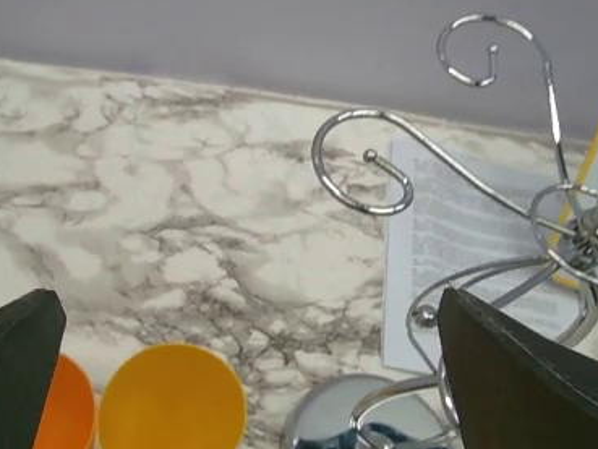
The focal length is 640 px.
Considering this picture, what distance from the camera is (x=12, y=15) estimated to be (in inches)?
26.79

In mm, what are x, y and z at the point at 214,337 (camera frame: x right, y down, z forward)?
(-75, 100, 560)

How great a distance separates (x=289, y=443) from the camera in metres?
0.502

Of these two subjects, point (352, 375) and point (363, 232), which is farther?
point (363, 232)

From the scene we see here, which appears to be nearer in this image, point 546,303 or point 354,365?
point 354,365

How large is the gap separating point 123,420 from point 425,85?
1.819 ft

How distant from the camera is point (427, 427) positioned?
20.92 inches

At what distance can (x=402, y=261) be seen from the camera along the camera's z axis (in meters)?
0.653

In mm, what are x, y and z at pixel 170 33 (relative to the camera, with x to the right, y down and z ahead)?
(-144, -215, 708)

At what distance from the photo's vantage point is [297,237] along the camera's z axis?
648 millimetres

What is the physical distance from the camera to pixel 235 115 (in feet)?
2.412

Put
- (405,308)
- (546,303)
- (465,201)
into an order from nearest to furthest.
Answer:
1. (405,308)
2. (546,303)
3. (465,201)

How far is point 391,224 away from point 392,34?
21.8 centimetres

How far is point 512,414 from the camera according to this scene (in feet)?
0.346

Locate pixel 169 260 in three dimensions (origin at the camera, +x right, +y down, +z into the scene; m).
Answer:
(-0.123, 0.034, 0.597)

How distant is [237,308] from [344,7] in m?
0.346

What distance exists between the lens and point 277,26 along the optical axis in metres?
0.705

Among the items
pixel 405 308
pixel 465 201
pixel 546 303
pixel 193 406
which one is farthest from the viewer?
pixel 465 201

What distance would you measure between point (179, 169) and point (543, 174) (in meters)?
0.447

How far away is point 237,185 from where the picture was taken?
26.41 inches

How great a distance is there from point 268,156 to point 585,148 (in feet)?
1.424

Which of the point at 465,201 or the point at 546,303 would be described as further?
the point at 465,201
